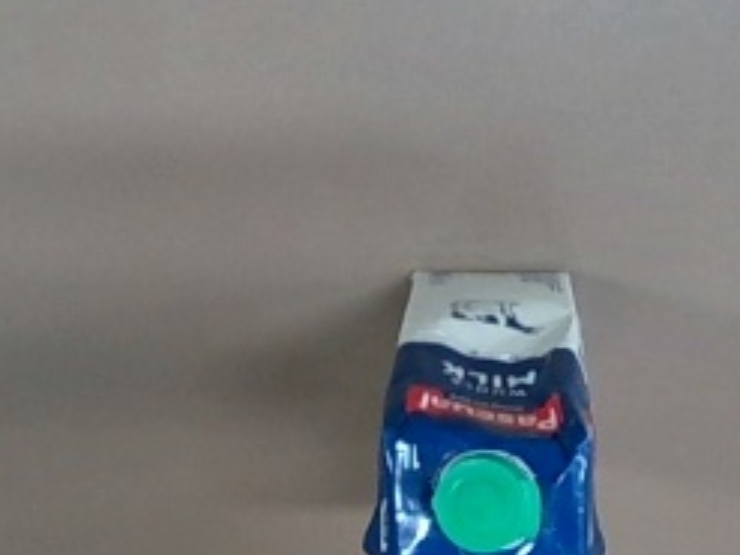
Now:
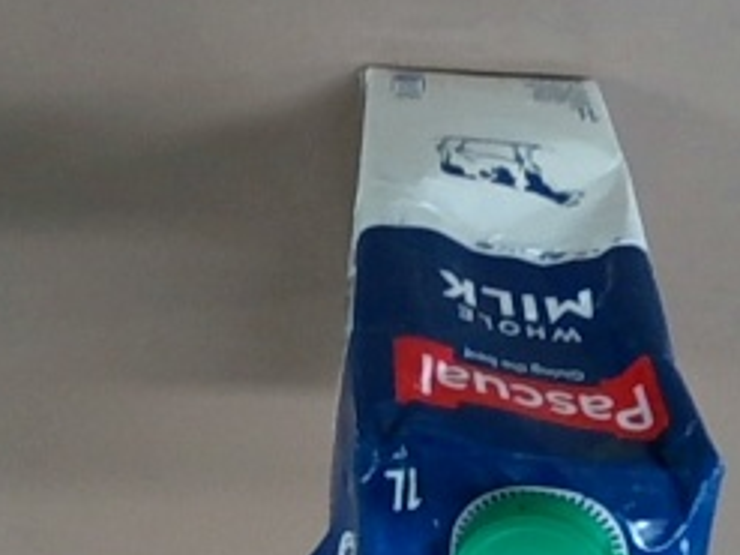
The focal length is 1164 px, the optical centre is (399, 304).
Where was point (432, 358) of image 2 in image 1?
[429, 394]
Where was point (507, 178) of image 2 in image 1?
[494, 320]
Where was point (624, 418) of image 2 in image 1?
[542, 424]
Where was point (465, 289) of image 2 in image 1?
[457, 370]
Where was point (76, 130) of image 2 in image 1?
[226, 325]
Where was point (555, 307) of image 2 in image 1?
[513, 380]
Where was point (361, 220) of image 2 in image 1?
[399, 343]
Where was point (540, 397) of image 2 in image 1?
[493, 415]
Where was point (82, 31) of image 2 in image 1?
[231, 259]
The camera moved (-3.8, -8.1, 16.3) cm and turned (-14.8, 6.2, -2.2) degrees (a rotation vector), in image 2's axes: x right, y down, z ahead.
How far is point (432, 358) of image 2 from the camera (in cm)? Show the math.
Same point in image 1: (429, 394)
Lens distortion: small
Corrected for the turn = (429, 394) rotated by (14.8, -6.2, 2.2) degrees = (304, 89)
Shift in y = 89 - 358 = -269 px
Pixels from centre = 89 - 304 = -215 px
Depth = (focal length * move down - pixels from centre * move ahead) / shift = (1164 * (-8.1) - (-215) * 16.3) / (-269) = (-9428.4 - (-3504.5)) / (-269) = -5923.9 / (-269) = 22.0 cm
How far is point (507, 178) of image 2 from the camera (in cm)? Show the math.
Same point in image 1: (494, 320)
Lens distortion: small
Corrected for the turn = (494, 320) rotated by (14.8, -6.2, 2.2) degrees = (373, 15)
Shift in y = 15 - 178 = -163 px
Pixels from centre = 15 - 304 = -289 px
Depth = (focal length * move down - pixels from centre * move ahead) / shift = (1164 * (-8.1) - (-289) * 16.3) / (-163) = (-9428.4 - (-4710.7)) / (-163) = -4717.7 / (-163) = 28.9 cm
